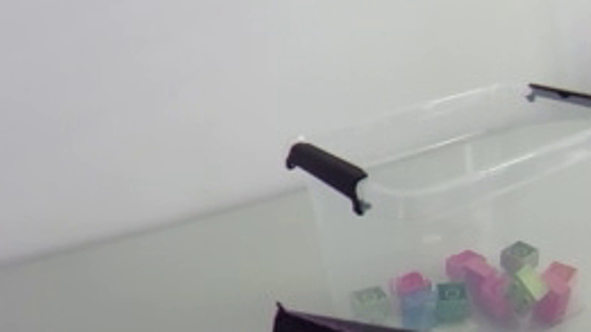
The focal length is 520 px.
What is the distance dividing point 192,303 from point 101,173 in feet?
0.916

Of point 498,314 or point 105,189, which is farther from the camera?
point 105,189

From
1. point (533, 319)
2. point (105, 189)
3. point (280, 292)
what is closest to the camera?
point (533, 319)

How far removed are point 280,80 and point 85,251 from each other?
1.289ft

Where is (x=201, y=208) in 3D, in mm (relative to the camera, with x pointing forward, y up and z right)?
(780, -65, -144)

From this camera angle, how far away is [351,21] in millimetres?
818

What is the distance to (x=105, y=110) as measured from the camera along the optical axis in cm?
69.3

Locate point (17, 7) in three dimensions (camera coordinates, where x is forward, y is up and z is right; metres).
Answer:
(0.613, 0.228, -0.369)

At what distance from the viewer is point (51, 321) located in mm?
516

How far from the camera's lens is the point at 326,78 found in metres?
0.820

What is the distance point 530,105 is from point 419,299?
25.2cm

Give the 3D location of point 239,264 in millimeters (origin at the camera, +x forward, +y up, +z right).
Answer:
(615, -119, -65)

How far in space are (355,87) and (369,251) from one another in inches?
20.38

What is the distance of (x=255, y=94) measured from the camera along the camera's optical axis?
778 millimetres

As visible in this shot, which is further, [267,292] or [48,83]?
[48,83]

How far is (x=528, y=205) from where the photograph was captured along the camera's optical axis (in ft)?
1.107

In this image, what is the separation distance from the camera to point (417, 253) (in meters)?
0.333

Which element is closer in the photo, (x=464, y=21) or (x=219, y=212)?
(x=219, y=212)

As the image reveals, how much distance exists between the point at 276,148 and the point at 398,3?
0.332 m

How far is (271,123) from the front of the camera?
79.8 cm

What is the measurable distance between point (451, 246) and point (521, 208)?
0.059 meters

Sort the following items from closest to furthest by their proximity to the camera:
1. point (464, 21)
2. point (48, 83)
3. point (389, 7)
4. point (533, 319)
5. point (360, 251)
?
point (360, 251)
point (533, 319)
point (48, 83)
point (389, 7)
point (464, 21)

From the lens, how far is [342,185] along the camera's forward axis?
12.88 inches
